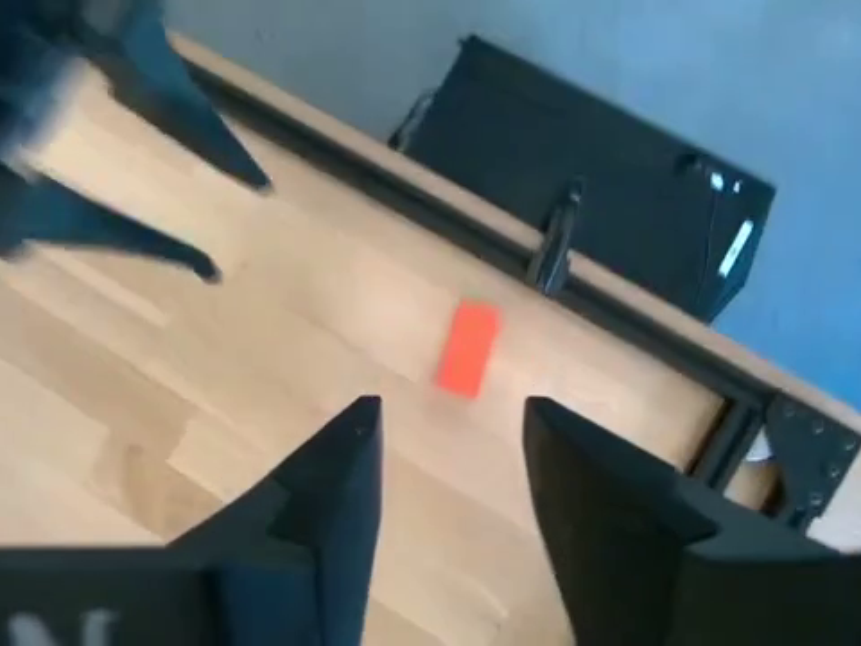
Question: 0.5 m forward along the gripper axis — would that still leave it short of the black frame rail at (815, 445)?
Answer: No

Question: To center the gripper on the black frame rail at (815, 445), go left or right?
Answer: Right

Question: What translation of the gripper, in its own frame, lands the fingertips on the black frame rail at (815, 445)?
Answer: 0.257 m to the right, 0.146 m down, 0.220 m forward

